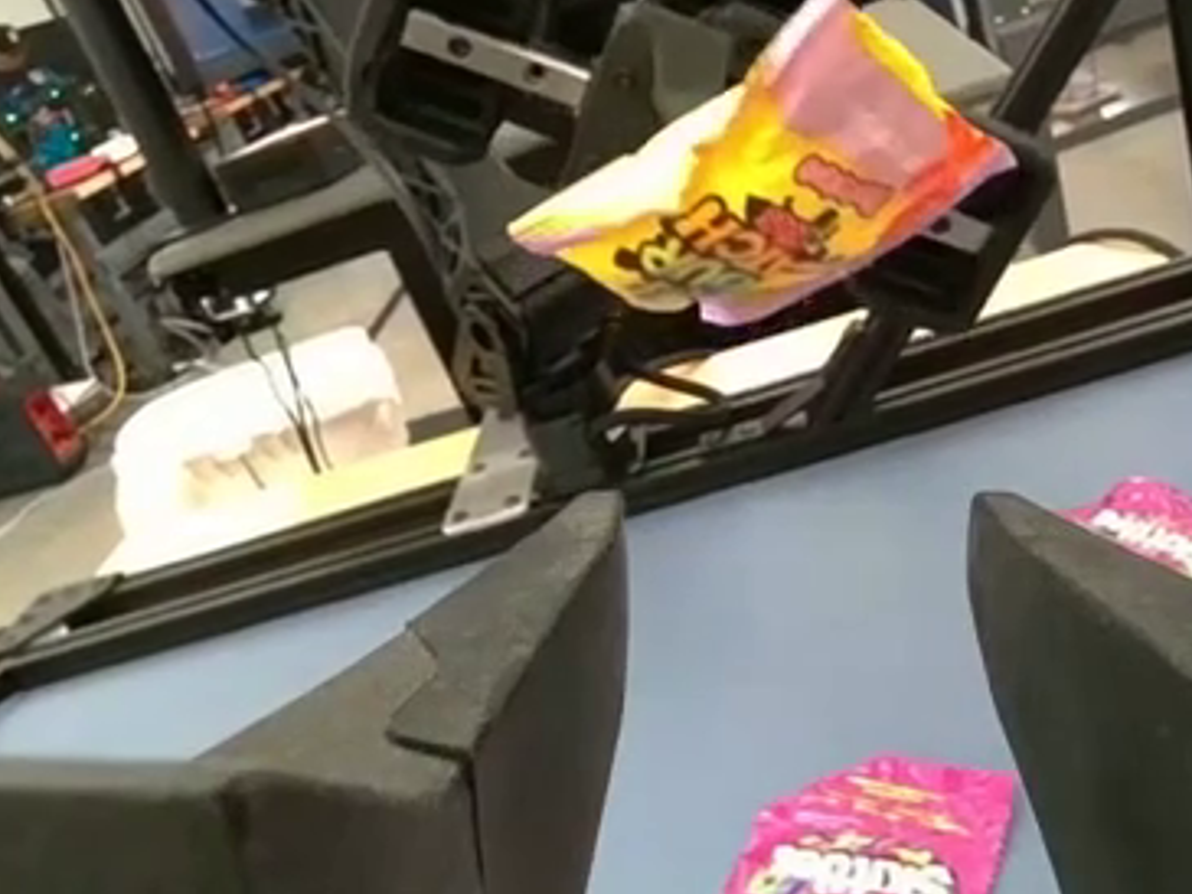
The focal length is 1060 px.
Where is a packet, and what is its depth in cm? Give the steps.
Position in the image: (811, 168)
Edge pixels: (623, 300), (922, 72)
Apparent span = √((922 − 623)² + (300 − 72)²) = 376 px
Real span ≈ 6.8 cm
Distance from the camera = focal length × real span / apparent span = 1060 × 6.8 / 376 = 19.2 cm
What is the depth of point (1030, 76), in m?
0.483
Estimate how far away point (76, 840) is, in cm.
3.4
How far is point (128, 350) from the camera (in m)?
3.922
